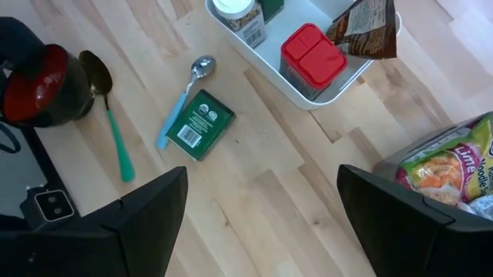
Looking down the gripper's axis, the fingertips are behind the green spice tin located at [204, 120] by 0.222m.
The brown packet is positioned to the gripper's right.
Relative to the jaws, the side-to-side position of the white tray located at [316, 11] is 0.090m right.
In the plane at right angles to the fingers, the tool must move to align with the red box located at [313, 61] by 0.062m right and 0.037m up.
Measured sideways from the fingers, the position of the blue-handled spoon located at [204, 64] is 0.070m left.
The lateral offset of the green spice tin located at [204, 120] from the gripper fingertips is 0.064m left.
In the gripper's frame, the brown packet sits relative to its pointing line, up or down, at 0.067m up.
